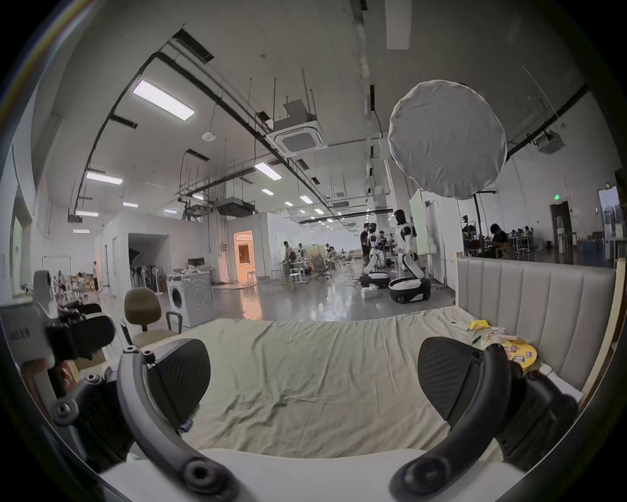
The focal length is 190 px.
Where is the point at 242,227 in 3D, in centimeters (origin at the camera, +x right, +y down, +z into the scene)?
(-320.9, -106.0, 791.3)

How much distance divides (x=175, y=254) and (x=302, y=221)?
5.645m

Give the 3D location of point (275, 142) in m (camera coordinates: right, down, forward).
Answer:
(-0.760, -2.180, 3.257)

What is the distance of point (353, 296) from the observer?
382.1cm

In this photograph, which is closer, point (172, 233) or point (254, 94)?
point (254, 94)

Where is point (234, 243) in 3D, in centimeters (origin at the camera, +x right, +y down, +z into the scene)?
(-354.8, -35.4, 786.7)

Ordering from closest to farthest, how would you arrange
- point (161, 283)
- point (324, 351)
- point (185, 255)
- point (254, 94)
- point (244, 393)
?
1. point (244, 393)
2. point (324, 351)
3. point (254, 94)
4. point (161, 283)
5. point (185, 255)

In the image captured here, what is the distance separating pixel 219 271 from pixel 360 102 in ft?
26.883

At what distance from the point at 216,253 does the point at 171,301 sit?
539.7cm

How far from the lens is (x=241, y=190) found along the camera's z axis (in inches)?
304.02

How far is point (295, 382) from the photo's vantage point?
59.3cm

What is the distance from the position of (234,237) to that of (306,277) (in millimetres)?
3864

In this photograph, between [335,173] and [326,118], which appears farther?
[335,173]

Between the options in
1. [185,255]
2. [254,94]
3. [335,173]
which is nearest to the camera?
[254,94]

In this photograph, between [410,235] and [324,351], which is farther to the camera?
[410,235]

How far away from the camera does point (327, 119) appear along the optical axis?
16.472 ft

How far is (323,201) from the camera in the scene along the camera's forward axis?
27.626ft

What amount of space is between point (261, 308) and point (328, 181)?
6.923 m

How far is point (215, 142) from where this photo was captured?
5.202 meters

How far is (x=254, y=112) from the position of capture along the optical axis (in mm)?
4127

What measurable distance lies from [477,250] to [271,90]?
19.832 ft

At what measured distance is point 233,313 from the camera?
11.045 ft

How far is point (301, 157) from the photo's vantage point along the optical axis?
7.335m
